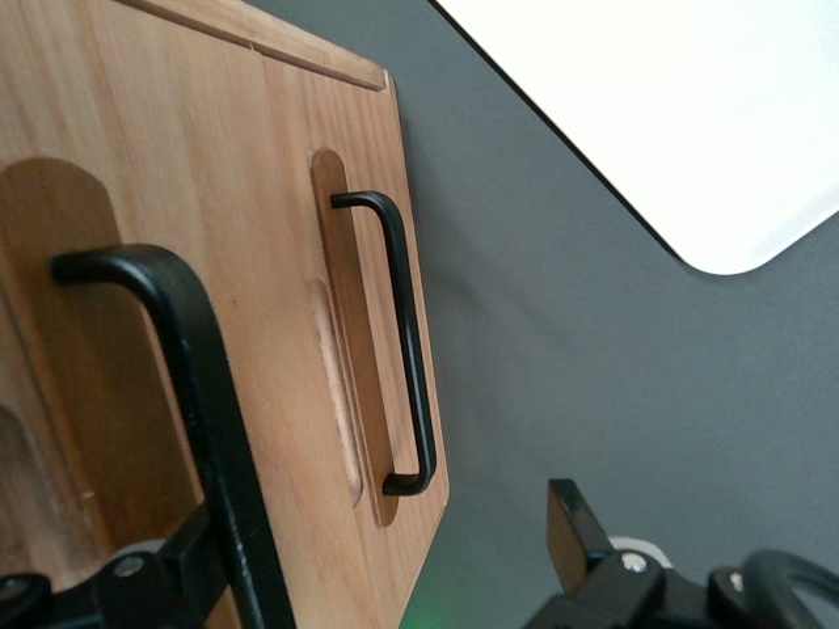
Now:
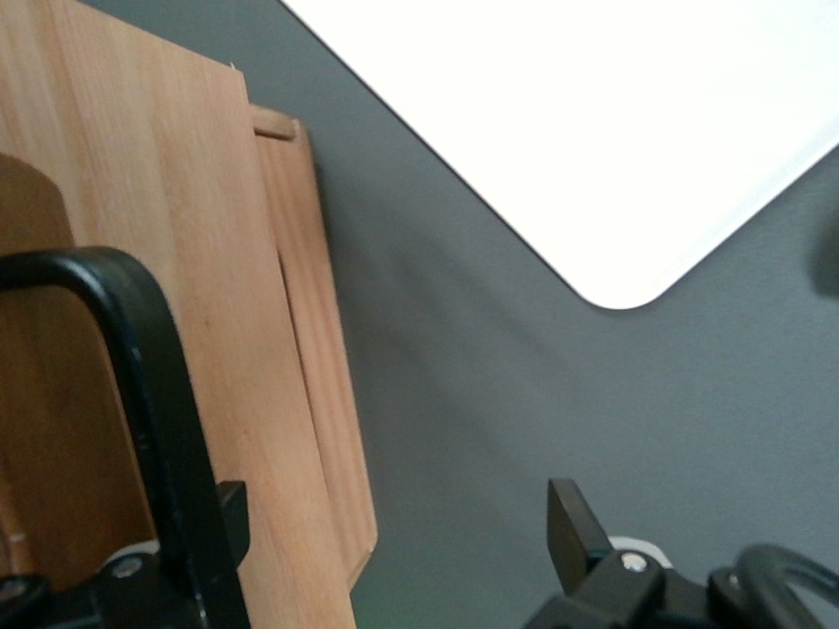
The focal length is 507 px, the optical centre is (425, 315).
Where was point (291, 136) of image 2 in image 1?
[382, 88]
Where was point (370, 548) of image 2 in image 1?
[442, 502]
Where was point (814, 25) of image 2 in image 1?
out of view
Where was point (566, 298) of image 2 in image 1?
[662, 262]
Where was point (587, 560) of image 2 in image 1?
on the gripper
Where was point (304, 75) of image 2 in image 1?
[394, 20]
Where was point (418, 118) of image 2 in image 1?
[517, 70]
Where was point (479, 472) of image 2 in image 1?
[554, 432]
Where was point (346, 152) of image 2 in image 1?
[436, 105]
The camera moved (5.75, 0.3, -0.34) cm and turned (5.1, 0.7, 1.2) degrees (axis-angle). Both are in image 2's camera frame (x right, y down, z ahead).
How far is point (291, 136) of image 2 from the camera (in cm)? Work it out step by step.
Same point in image 1: (382, 88)
Lens distortion: small
With the camera's turn undone = (382, 88) rotated by (-5.1, -0.7, -1.2) degrees = (373, 141)
Shift in x = 373 - 291 = 82 px
Pixels from centre = 373 - 425 = -52 px
Depth = (focal length * move right - pixels from centre * move ahead) / shift = (507 * 5.75 - (-52) * (-0.34)) / 82 = (2915.25 - 17.68) / 82 = 2897.57 / 82 = 35.3 cm
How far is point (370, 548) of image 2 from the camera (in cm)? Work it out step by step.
Same point in image 1: (442, 502)
Lens distortion: small
With the camera's turn undone = (442, 502) rotated by (-5.1, -0.7, -1.2) degrees = (441, 555)
Shift in x = 441 - 370 = 71 px
Pixels from centre = 441 - 425 = 16 px
Depth = (focal length * move right - pixels from centre * move ahead) / shift = (507 * 5.75 - 16 * (-0.34)) / 71 = (2915.25 - (-5.44)) / 71 = 2920.69 / 71 = 41.1 cm
